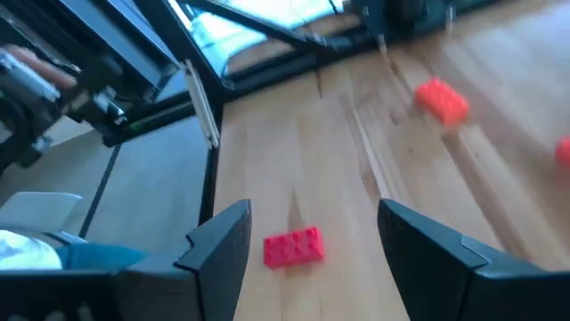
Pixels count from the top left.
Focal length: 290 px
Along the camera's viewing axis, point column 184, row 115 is 58.1 centimeters out.
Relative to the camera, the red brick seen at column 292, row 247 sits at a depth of 30.9 centimeters.
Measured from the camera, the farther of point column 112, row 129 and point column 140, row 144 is point column 140, row 144.
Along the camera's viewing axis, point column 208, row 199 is 42.6 centimeters out.
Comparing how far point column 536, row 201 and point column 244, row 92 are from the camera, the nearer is point column 536, row 201.
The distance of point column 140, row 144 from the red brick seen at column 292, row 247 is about 215.9 centimeters.
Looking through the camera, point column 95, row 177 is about 208.2 centimeters away.
